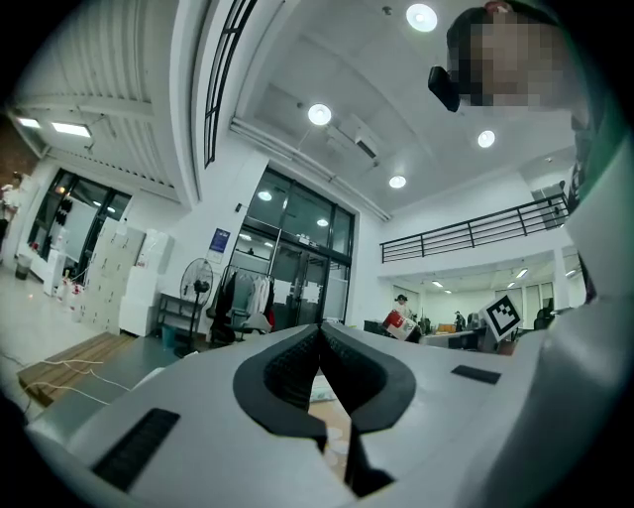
Does the gap between the lens and the point at 405,166 exceed 300 centimetres? (yes/no)
Answer:
Yes.
What's the range from the camera to the point at 431,237 in cm? Digits only.
Answer:
449
Give the depth of the point at 279,119 relative to the camera. Answer in cm. Digits only.
Answer:
363
Determine whether the point at 436,172 is positioned at a distance of less than 220 centimetres from the camera. (yes/no)
Answer:
No.
Please determine whether the point at 270,247 is closer to the camera than the point at 290,191. (yes/no)
Answer:
Yes.
How far is the point at 307,163 from me, looking through this camera in cm? Digits only.
Answer:
415
